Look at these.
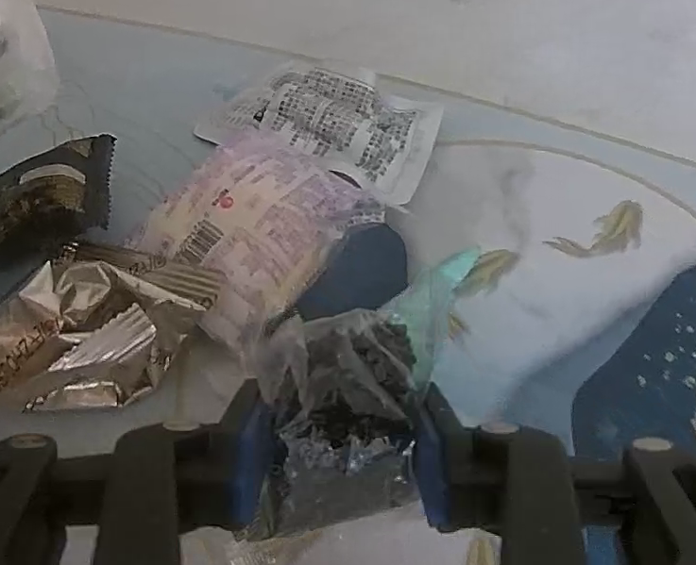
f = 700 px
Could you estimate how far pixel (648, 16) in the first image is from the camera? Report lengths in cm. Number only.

38.7

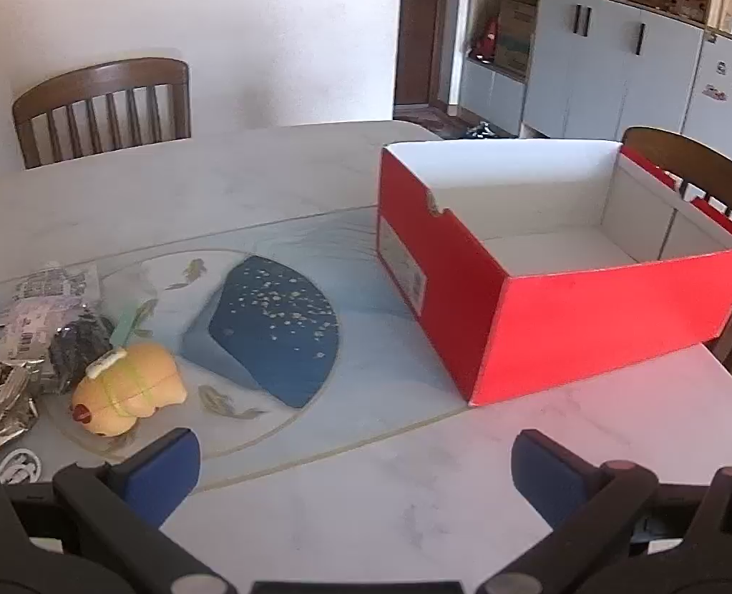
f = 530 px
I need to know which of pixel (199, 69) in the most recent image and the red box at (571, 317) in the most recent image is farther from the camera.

pixel (199, 69) in the most recent image

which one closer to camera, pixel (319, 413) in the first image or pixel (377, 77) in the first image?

pixel (319, 413) in the first image

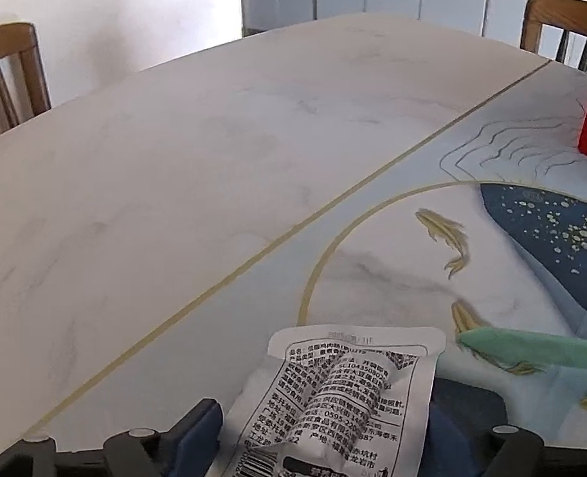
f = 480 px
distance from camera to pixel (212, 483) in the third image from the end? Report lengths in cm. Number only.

9.6

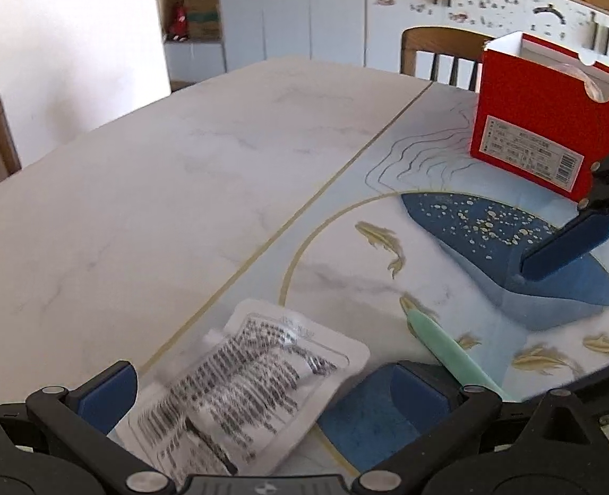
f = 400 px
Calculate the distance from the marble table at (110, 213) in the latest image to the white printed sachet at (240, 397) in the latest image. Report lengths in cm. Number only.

19.2

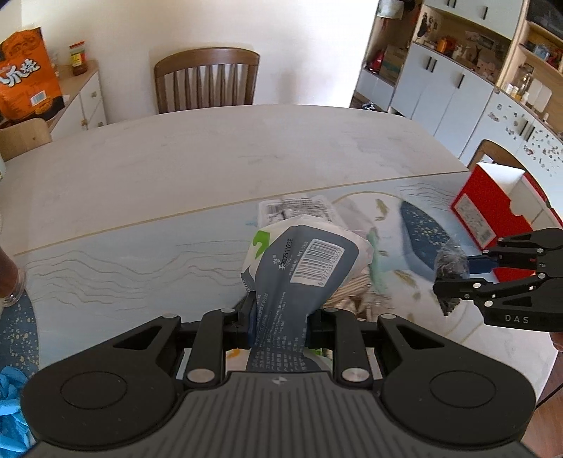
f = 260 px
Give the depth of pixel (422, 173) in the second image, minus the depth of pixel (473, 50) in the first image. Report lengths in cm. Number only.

10.1

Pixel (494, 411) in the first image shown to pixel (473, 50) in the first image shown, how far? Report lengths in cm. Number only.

21.0

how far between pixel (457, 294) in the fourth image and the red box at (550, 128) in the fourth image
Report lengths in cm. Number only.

19.9

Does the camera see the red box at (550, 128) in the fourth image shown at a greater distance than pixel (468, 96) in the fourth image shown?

No

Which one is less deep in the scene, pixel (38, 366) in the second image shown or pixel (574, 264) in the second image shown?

pixel (38, 366) in the second image shown

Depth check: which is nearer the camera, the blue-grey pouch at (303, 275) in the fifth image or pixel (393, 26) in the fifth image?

blue-grey pouch at (303, 275) in the fifth image

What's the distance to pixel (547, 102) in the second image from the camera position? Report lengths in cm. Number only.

247.9

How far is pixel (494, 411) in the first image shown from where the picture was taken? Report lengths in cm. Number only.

23.9

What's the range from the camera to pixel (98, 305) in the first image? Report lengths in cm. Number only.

21.6

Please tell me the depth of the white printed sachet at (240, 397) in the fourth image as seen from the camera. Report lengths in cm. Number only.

15.2

